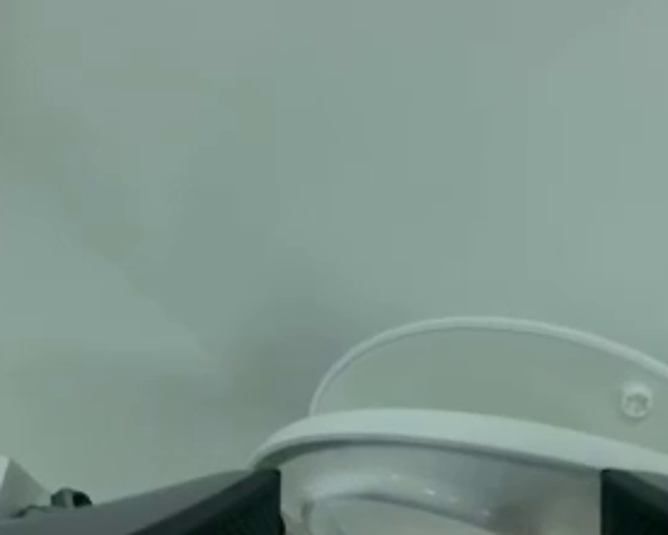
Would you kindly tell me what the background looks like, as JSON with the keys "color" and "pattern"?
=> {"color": "pale grey-green", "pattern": "plain"}
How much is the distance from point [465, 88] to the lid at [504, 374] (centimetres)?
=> Between point [465, 88] and the lid at [504, 374], the distance is 33.7 centimetres.
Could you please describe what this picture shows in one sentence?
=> A glossy white fixture with curved rims and a small round fitting is seen between dark gripper tips, against a plain pale background.
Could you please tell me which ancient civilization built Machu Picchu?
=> The Inca
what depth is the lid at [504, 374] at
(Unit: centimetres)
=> The lid at [504, 374] sits 15.6 centimetres from the camera.
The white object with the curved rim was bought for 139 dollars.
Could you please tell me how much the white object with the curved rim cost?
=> 139 dollars
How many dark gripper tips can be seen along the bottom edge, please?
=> There are two dark gripper tips.
